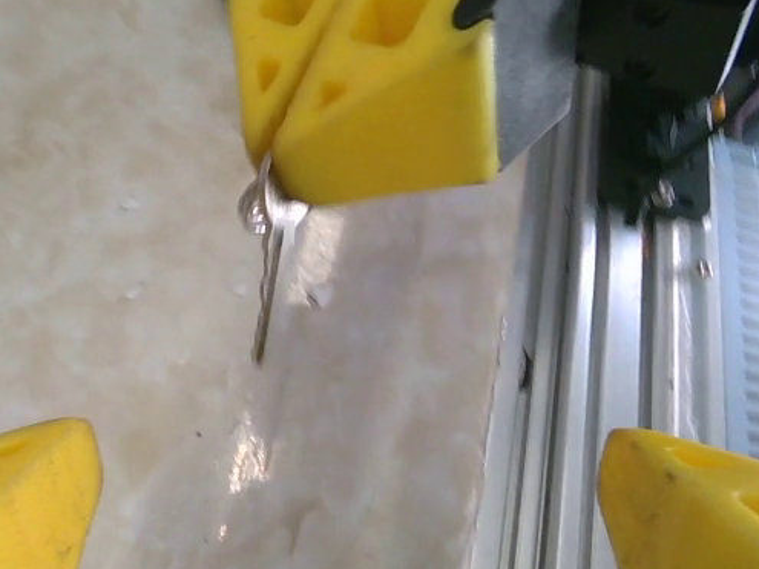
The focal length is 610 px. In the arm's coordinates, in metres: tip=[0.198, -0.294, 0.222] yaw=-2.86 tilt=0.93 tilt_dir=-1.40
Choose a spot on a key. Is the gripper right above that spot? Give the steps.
Key: at (269, 278)
Where the gripper would land: (284, 507)
Error right in the picture ~ -0.014 m
Error up in the picture ~ 0.110 m
Picture right, in the arm's axes = (cos(yaw), sin(yaw)) = (cos(-2.86), sin(-2.86)) = (-0.961, -0.278)
Picture up, in the arm's axes = (-sin(yaw), cos(yaw)) = (0.278, -0.961)
Move = error right * picture right + error up * picture up = -0.014 * (-0.961, -0.278) + 0.110 * (0.278, -0.961) = (0.044, -0.102) m
Goal = tip + move = (0.198, -0.294) + (0.044, -0.102) = (0.242, -0.396) m
Length of the move = sqrt(0.044**2 + (-0.102)**2) = 0.111 m
Lined up (within 0.02 m)? 0.111 >= 0.02, so no
